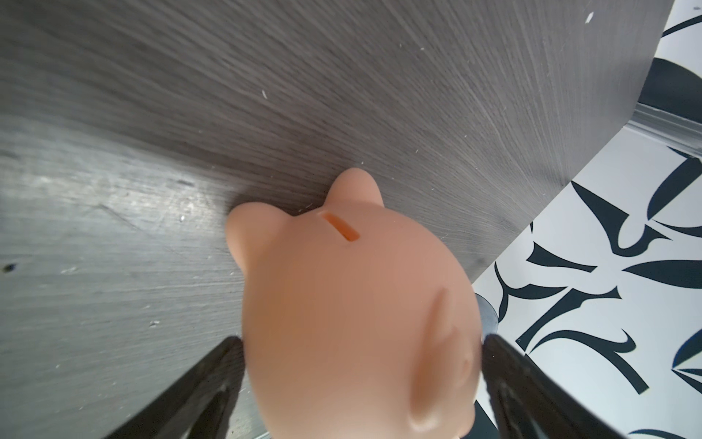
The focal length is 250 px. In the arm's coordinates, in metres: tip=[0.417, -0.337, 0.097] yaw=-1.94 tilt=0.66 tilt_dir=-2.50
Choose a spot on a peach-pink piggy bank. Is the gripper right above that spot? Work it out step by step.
Peach-pink piggy bank: at (362, 317)
Going straight down, the gripper lands at: (283, 219)
Error right in the image ≈ 0.002 m
Error up in the image ≈ 0.025 m (measured parallel to the ground, though from here the point appears below the landing spot)
Image right, in the arm's axes = (cos(yaw), sin(yaw)) = (cos(-1.94), sin(-1.94)) = (-0.361, -0.933)
Image up, in the arm's axes = (-sin(yaw), cos(yaw)) = (0.933, -0.361)
Move = error right · image right + error up · image up = 0.002 · (-0.361, -0.933) + 0.025 · (0.933, -0.361) = (0.023, -0.011) m
Target = tip + move = (0.417, -0.337) + (0.023, -0.011) = (0.440, -0.348) m
Distance to move = √(0.023² + (-0.011)²) = 0.025 m
Lined up (within 0.02 m)? 0.025 ≥ 0.02, so no
